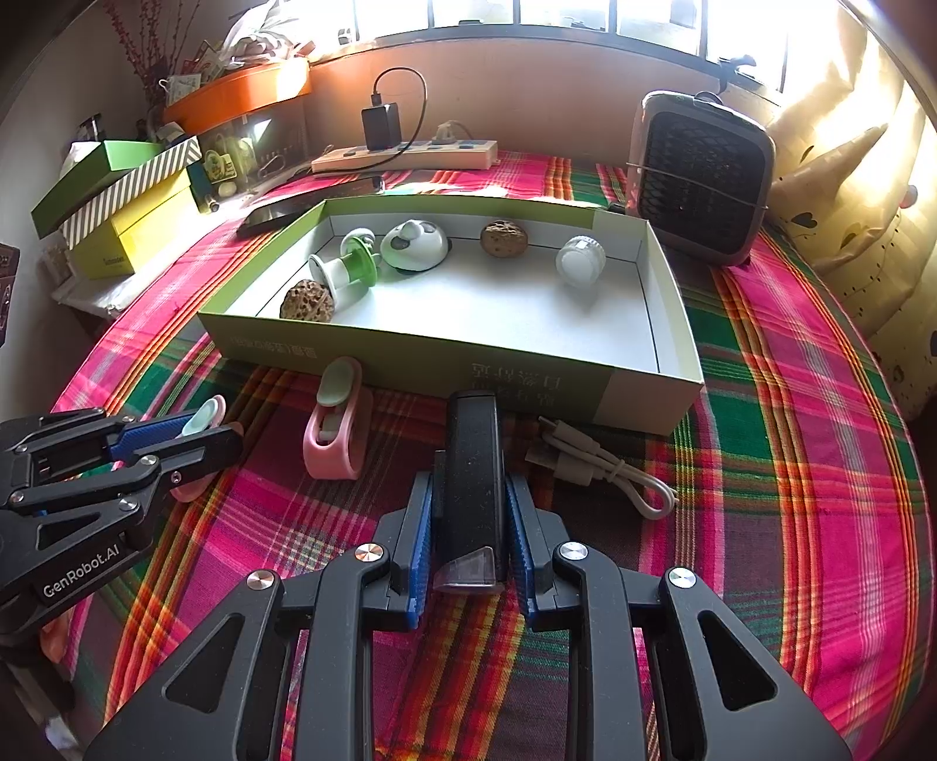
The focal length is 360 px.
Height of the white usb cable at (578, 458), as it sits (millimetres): 15
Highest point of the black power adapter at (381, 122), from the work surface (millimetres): 87
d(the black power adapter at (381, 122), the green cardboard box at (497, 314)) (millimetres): 375
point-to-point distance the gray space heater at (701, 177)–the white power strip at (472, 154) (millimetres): 271
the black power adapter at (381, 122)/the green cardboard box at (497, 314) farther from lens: black power adapter
